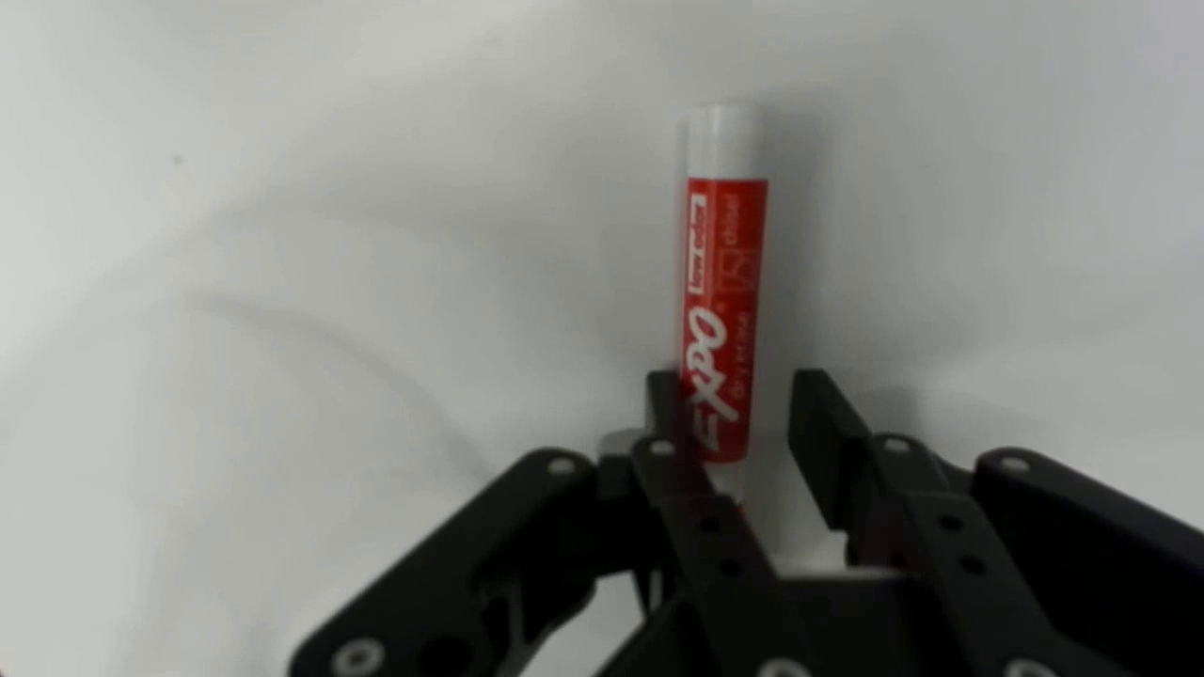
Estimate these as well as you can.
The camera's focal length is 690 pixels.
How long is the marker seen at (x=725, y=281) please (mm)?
It's 77 mm long.
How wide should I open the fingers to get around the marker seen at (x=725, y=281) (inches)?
About 0.6 in, judging by the image.
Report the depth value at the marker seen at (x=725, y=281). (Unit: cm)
Maybe 14.5 cm.
